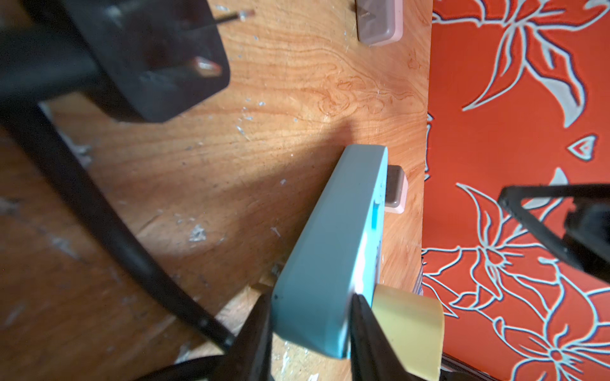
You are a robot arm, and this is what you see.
pixel (308, 173)-to-pixel (457, 204) depth gap: 40.5 cm.
far object pixel (300, 337) vs pixel (443, 355): Pixel (443, 355).
farther from lens, pixel (257, 47) or pixel (362, 323): Pixel (257, 47).
3D dist pixel (308, 173) to pixel (362, 323): 8.1 cm.
distance pixel (457, 204) to pixel (300, 337): 59.5 cm.
direct distance pixel (257, 47)–pixel (443, 355): 87.3 cm.
pixel (242, 190) distance from lens: 9.5 cm.
